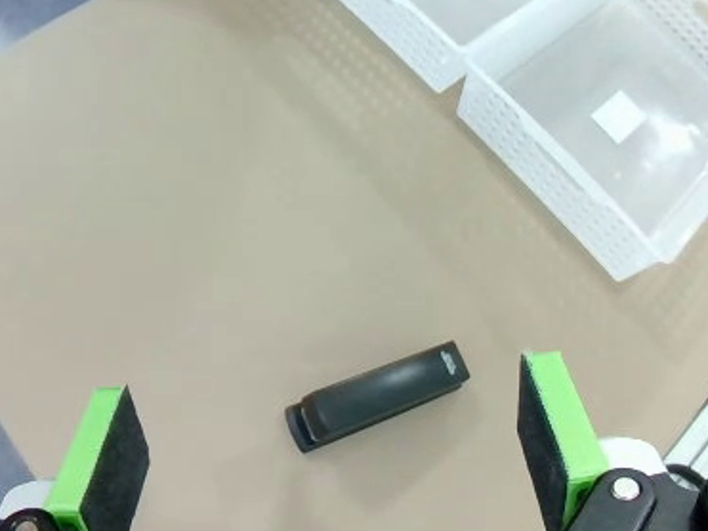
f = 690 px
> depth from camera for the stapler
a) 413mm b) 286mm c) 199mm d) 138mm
a
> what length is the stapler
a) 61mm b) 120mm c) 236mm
b
